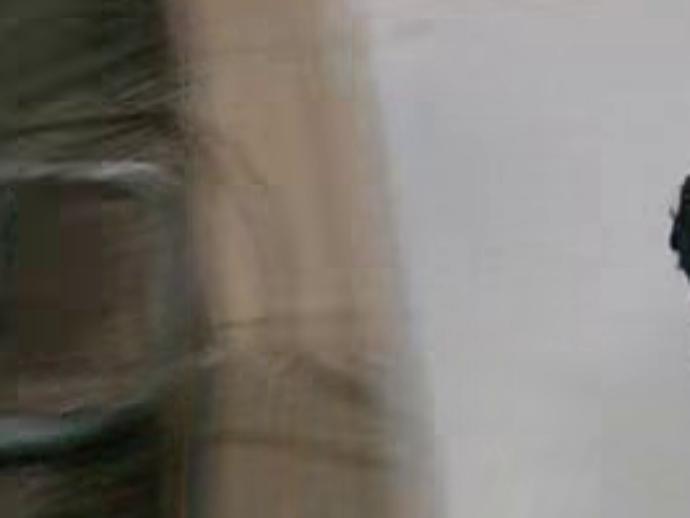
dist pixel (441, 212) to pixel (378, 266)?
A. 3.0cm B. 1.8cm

A

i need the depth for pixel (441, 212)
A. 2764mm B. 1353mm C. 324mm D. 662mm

C

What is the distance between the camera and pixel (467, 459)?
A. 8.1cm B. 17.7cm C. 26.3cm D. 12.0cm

C

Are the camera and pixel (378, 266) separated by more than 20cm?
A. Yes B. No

A

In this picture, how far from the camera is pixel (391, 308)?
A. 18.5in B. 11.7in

B

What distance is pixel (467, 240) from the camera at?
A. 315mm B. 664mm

A

